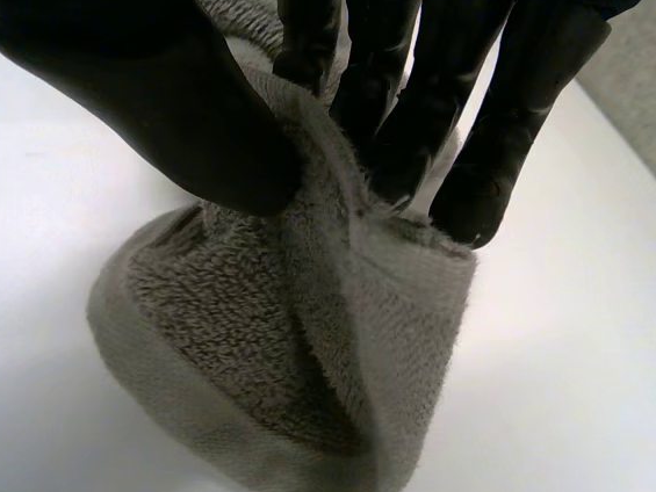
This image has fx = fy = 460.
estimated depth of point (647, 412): 0.283 m
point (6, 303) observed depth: 0.197 m
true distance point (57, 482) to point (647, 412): 0.322 m
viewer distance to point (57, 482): 0.172 m
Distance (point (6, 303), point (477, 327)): 0.237 m
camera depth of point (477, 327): 0.261 m
